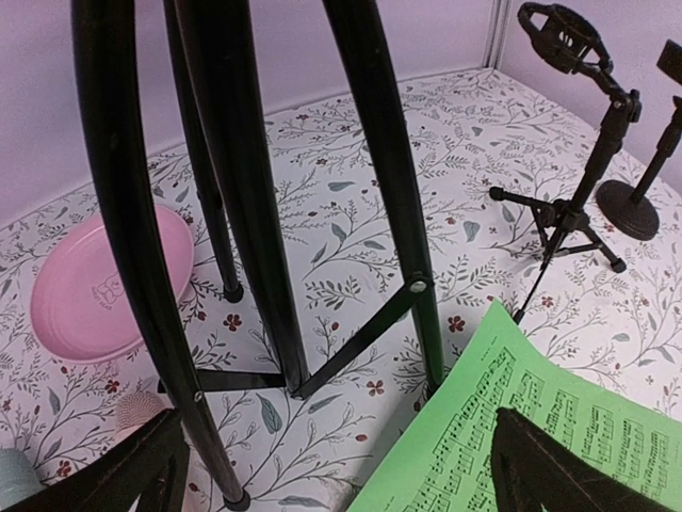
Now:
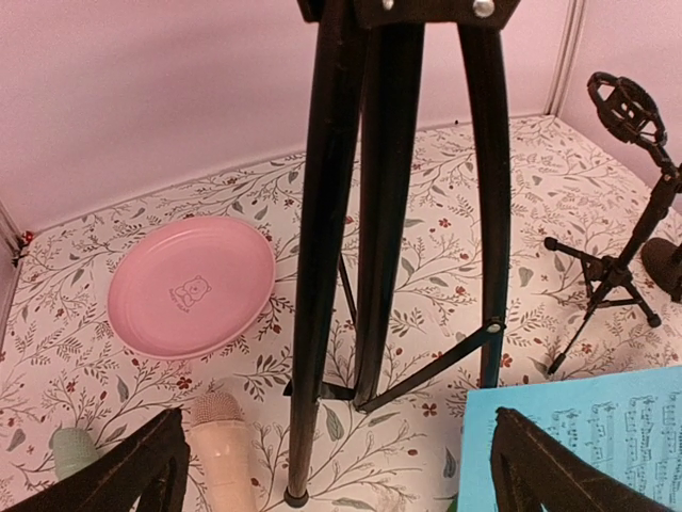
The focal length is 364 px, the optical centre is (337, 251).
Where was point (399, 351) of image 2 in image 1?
[335, 326]
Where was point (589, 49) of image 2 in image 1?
out of view
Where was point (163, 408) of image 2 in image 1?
[95, 415]
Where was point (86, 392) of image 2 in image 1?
[21, 408]
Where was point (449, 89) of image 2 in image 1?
hidden
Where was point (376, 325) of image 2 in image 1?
[275, 301]
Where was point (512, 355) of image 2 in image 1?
[463, 317]
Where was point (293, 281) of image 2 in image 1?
[215, 261]
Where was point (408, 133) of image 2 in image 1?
[242, 36]
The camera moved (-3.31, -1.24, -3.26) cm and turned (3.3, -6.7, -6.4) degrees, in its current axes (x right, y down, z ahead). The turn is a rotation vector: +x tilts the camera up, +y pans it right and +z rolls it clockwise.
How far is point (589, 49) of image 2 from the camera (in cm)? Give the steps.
Match in image 1: out of view, so can't triangulate
Depth by eye: about 59.6 cm
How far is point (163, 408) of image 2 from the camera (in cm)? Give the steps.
Match in image 1: (95, 415)
Lens distortion: too large to triangulate
Depth by eye: about 29.2 cm
